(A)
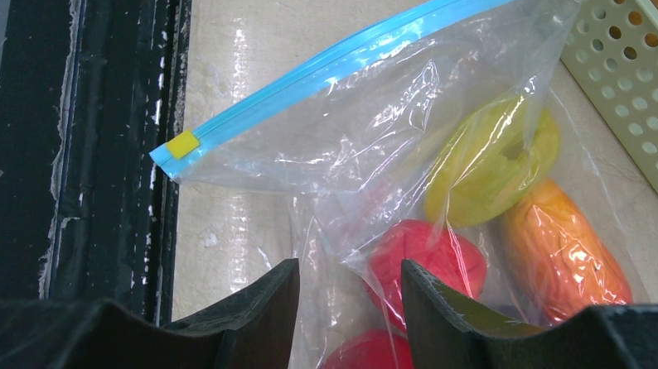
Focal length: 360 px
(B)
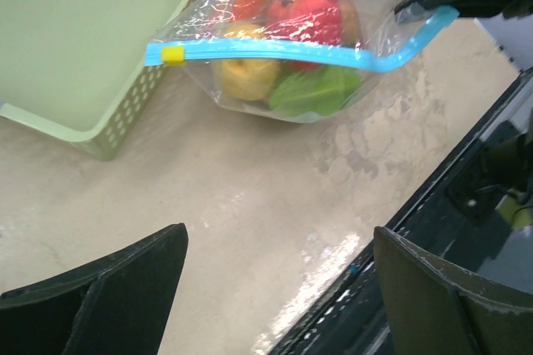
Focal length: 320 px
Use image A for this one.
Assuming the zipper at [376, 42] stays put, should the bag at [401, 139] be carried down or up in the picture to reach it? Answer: up
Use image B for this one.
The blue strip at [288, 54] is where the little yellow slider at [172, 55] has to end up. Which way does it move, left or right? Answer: right
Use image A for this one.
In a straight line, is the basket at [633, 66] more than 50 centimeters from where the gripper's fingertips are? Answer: No.
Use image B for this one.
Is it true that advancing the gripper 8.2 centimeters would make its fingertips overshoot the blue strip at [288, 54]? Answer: No.
